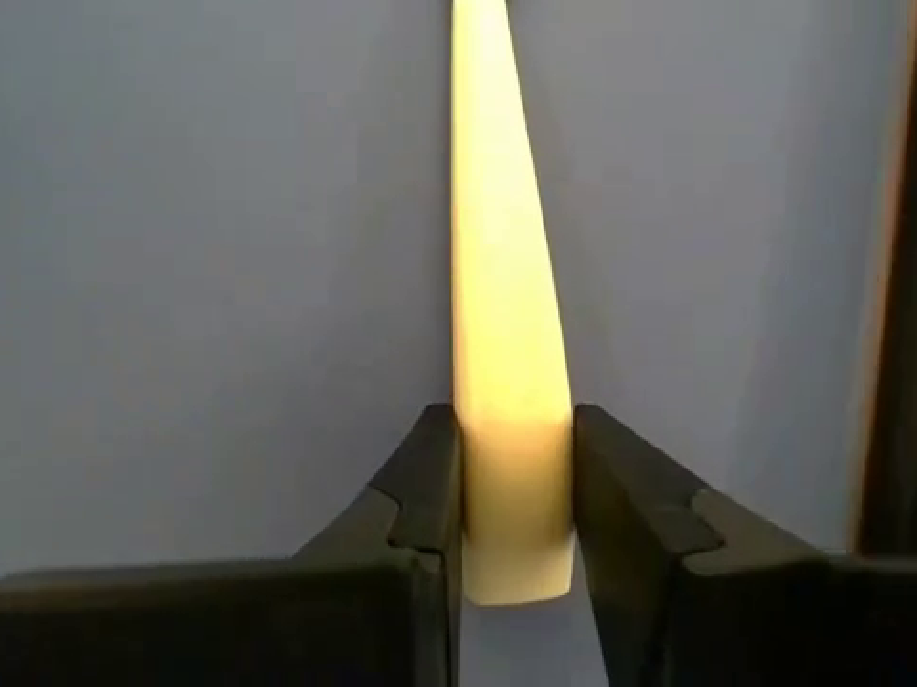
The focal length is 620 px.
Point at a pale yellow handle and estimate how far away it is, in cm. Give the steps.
Pixel: (511, 365)
Edge pixels: (453, 303), (555, 298)
Apparent span = √((555 − 453)² + (303 − 298)²) = 102 px
Real span ≈ 1.7 cm
Depth = focal length × real span / apparent span = 620 × 1.7 / 102 = 10.3 cm
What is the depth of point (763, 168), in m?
0.127
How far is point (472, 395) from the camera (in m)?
0.101
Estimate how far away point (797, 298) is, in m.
0.125
